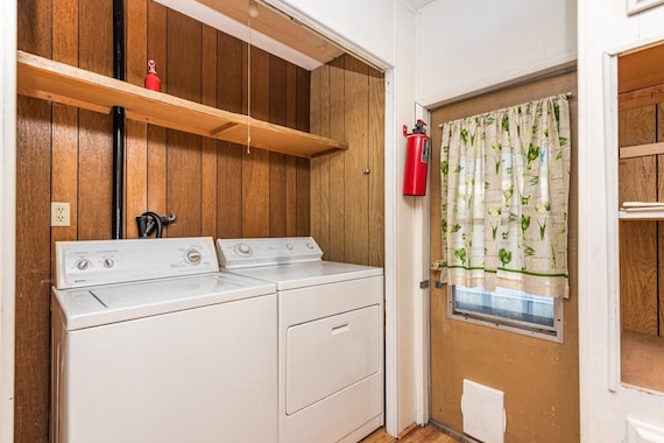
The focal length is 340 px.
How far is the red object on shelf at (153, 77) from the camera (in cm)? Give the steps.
Endpoints: (153, 59), (151, 90)
Actual size: about 15.6 cm
Size in the image = sqrt((153 - 151)^2 + (90 - 59)^2) = 31 px
Depth = focal length * actual size / size in the image = 340 * 15.6 / 31 = 171.1 cm
